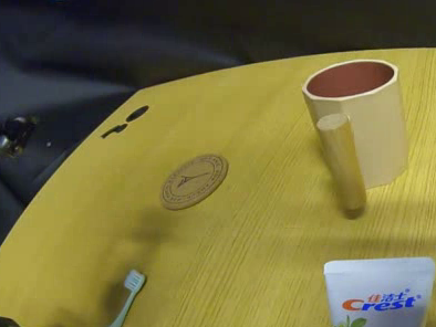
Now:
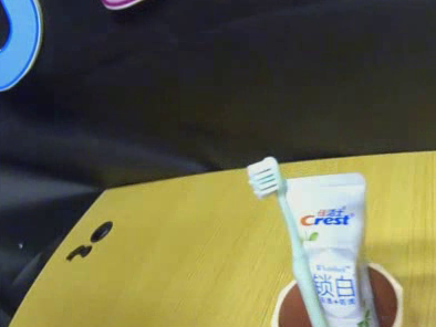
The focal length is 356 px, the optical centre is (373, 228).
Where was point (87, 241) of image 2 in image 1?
[123, 121]
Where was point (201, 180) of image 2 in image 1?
[234, 71]
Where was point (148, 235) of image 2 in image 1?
[183, 108]
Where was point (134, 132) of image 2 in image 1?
[183, 29]
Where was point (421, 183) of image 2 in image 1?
[418, 67]
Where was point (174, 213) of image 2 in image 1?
[208, 95]
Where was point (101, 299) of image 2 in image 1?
[134, 157]
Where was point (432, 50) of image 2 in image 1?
out of view
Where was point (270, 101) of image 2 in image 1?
[306, 2]
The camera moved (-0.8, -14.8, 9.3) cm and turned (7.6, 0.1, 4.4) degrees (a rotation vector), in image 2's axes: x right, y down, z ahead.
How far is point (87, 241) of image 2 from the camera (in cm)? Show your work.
In image 1: (123, 121)
Lens distortion: too large to triangulate
Depth ≈ 49.9 cm
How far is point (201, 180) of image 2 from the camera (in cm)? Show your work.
In image 1: (234, 71)
Lens distortion: too large to triangulate
Depth ≈ 53.7 cm
